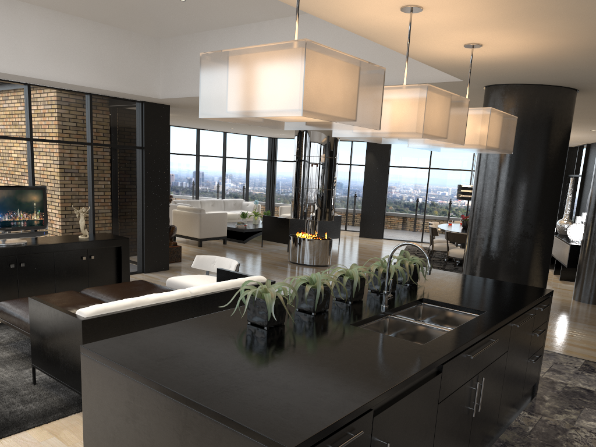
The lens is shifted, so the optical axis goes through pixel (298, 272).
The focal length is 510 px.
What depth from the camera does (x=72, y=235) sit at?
7.30 metres

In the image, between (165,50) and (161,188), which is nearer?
(165,50)

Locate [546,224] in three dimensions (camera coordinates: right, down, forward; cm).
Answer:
(244, -47, 504)

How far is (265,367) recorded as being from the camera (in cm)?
208

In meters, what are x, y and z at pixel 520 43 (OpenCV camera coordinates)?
(1.45, -1.49, 3.35)

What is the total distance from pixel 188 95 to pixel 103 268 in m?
2.70

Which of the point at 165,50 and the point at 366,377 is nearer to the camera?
the point at 366,377

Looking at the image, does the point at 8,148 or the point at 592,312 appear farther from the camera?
the point at 592,312

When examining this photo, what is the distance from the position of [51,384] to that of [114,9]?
474cm

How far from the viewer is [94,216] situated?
7.70m

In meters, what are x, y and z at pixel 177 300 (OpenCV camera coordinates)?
(-0.98, 0.23, 4.19)

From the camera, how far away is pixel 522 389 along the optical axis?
12.0ft

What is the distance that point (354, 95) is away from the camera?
2.01m

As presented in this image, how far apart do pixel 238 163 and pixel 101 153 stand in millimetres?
7852

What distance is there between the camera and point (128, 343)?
2263 mm

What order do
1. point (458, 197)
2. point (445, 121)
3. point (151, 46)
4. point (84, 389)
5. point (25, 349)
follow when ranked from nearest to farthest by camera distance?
point (84, 389), point (445, 121), point (25, 349), point (151, 46), point (458, 197)

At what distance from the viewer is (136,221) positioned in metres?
8.34

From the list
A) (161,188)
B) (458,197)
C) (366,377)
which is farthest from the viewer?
(458,197)

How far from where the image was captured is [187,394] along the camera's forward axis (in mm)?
1795

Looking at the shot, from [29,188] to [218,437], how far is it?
5946mm

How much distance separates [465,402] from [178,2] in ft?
18.9

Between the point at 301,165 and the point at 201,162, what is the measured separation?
5.38m

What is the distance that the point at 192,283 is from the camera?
6.17m
